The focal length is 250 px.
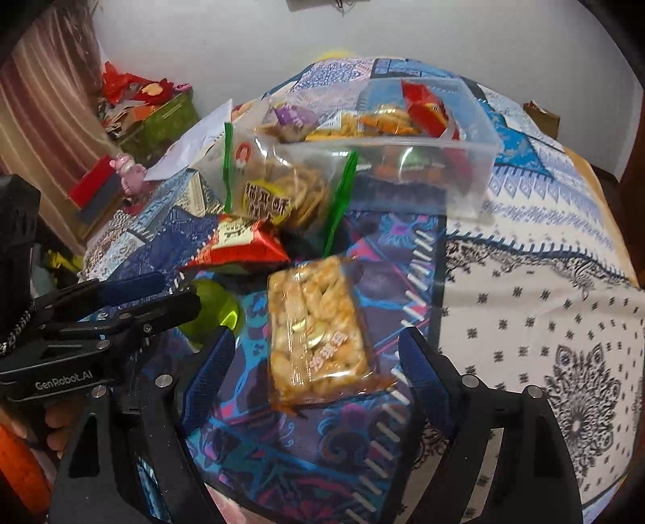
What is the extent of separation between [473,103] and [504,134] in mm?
129

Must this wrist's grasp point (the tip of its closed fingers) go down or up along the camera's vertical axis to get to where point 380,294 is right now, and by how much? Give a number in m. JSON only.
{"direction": "up", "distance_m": 0.020}

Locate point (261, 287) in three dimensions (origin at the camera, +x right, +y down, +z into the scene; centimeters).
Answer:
(-4.0, 1.5, 18.0)

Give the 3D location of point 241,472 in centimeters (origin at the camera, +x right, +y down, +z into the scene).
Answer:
(-4.0, 11.0, 9.6)

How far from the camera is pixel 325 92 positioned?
1.256ft

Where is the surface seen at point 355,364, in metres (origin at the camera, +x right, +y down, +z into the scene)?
(0.017, 0.042, 0.102)

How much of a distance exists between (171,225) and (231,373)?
0.720 feet

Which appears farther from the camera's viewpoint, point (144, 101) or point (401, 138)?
point (144, 101)

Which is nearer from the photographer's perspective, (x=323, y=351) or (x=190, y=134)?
(x=323, y=351)

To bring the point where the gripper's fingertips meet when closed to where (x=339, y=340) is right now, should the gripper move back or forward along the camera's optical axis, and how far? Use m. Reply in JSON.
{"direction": "back", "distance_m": 0.020}

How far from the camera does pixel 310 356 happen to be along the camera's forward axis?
10.7 cm

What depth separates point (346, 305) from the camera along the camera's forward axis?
0.118m

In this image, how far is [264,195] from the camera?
15.4cm

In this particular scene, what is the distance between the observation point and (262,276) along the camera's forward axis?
0.186 meters

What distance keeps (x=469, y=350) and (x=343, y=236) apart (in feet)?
0.400

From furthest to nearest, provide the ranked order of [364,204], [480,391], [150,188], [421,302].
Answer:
[150,188], [364,204], [421,302], [480,391]

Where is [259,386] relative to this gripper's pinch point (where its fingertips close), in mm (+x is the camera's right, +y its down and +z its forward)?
(-34, 33, 3)

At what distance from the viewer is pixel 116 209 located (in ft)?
2.530

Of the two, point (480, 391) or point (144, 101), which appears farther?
point (144, 101)

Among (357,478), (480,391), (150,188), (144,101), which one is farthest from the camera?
(144,101)

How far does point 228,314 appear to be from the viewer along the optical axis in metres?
0.155

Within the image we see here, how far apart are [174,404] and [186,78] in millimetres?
1863

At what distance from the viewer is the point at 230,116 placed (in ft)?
2.424

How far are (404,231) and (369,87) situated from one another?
281 millimetres

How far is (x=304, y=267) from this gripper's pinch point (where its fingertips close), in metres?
0.038

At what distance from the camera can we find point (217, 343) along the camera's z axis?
0.093 meters

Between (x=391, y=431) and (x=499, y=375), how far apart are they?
6.6cm
